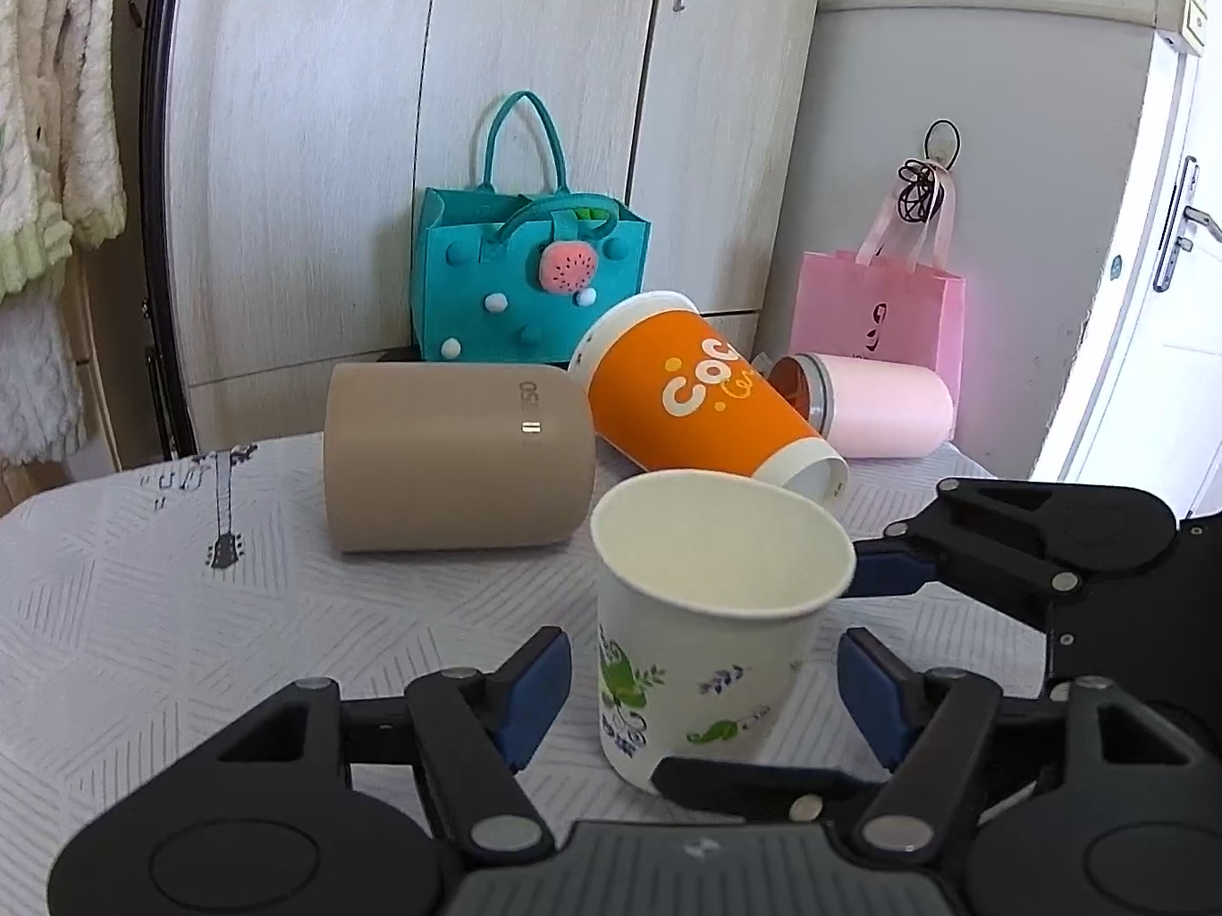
### Would carrying the pink bag at (870, 306) to the pink bottle move it farther from the camera or closer to the camera?
Closer.

### Measured against the teal bag at (512, 277), does the pink bag at (870, 306) sit left or right in the frame?
Right.

### With the beige tumbler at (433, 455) as the fixed target, is the pink bag at (870, 306) moved down or up in the image?
Down.

### Left or right: which way does the pink bag at (870, 306) travel to reach the orange cup in this shot?
Left.

### To reach the beige tumbler, does the orange cup need to go left or right, judging by the image?
Left.

